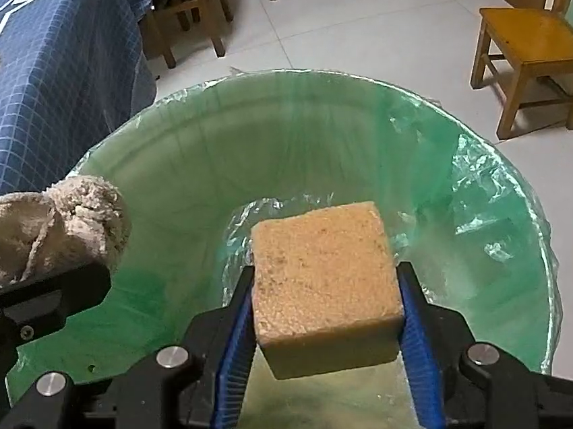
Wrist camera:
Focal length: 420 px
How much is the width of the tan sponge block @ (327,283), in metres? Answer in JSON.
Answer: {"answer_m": 0.037}
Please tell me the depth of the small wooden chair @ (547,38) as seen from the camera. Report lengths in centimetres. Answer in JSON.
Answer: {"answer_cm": 91.9}
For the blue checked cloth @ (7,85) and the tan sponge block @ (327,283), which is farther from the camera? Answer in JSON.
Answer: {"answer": "blue checked cloth"}
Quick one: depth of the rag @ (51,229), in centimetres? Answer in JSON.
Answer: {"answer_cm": 11.1}
